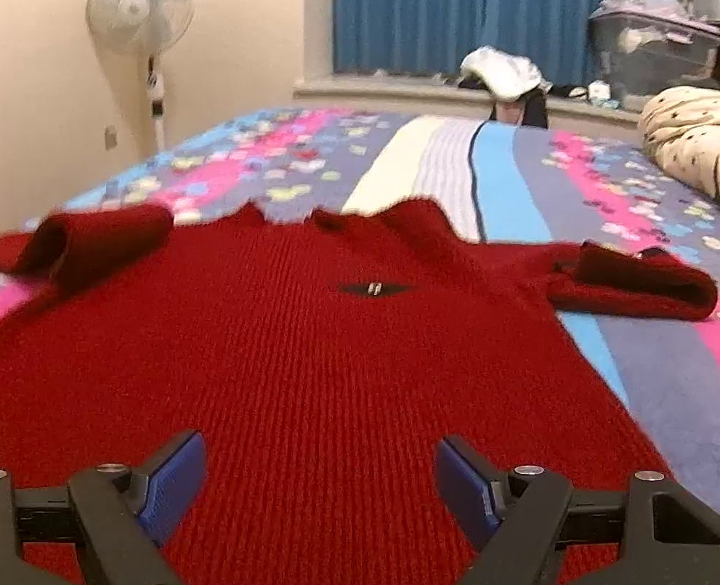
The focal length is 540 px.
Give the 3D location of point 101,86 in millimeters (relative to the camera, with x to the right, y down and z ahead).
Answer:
(-1044, -862, 1946)

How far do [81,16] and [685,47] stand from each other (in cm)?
244.6

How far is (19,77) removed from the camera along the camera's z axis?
148.0cm

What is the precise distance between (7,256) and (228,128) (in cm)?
92.0

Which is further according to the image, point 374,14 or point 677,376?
point 374,14

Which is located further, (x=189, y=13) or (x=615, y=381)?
(x=189, y=13)

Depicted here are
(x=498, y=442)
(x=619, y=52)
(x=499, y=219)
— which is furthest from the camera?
(x=619, y=52)

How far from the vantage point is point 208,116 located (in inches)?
86.93

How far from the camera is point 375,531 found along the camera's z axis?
258 mm

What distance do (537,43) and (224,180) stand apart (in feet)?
7.163

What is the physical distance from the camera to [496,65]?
2.070m

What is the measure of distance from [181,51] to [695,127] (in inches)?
76.74

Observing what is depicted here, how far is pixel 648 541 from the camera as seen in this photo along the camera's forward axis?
6.5cm

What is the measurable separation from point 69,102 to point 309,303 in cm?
183.7

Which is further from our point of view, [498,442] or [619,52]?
[619,52]

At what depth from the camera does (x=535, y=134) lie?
4.971 feet

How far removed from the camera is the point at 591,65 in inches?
94.24

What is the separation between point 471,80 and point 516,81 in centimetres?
20.4

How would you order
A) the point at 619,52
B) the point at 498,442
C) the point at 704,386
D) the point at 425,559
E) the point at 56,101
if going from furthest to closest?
the point at 619,52, the point at 56,101, the point at 704,386, the point at 498,442, the point at 425,559

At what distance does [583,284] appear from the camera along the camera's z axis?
0.514 m

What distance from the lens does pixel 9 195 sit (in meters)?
1.535

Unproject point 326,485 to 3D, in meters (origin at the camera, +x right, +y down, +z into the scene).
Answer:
(-0.017, 0.106, 0.285)

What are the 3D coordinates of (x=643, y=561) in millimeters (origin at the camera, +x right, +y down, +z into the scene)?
(39, 36, 60)
